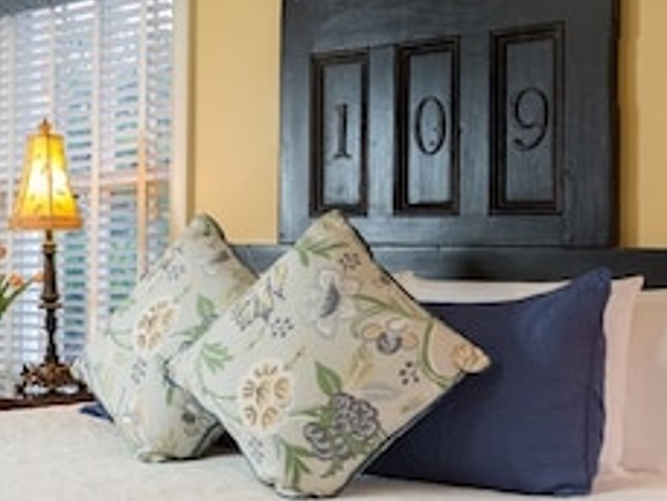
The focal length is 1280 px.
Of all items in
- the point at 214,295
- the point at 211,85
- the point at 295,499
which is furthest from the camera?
the point at 211,85

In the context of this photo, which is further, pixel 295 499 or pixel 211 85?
pixel 211 85

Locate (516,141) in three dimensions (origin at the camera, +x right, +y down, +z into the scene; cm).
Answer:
(45, -27, 324)

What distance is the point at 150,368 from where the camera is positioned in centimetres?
275

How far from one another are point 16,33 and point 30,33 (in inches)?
3.7

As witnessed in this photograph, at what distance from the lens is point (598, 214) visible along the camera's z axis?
3.10m

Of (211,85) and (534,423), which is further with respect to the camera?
(211,85)

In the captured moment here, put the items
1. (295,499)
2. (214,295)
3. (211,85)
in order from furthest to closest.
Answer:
(211,85) > (214,295) > (295,499)

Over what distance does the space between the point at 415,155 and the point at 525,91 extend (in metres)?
0.36

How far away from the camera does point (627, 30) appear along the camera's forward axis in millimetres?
3125

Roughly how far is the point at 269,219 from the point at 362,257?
50.0 inches

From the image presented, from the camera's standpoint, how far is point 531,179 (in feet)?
10.5

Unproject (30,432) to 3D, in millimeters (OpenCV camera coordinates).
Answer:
(-712, 429, 2950)

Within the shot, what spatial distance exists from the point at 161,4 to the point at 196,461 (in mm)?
1971

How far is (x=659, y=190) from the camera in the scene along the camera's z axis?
3080 millimetres

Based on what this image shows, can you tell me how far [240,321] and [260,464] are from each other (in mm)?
339

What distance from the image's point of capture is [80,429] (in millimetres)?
3006

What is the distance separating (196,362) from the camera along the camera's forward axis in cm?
260

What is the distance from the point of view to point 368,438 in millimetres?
2333

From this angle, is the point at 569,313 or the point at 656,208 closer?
the point at 569,313

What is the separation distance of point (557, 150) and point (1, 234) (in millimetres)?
2405

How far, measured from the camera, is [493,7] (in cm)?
327

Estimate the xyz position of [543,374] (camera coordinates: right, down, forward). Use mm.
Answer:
(386, 231, 2450)
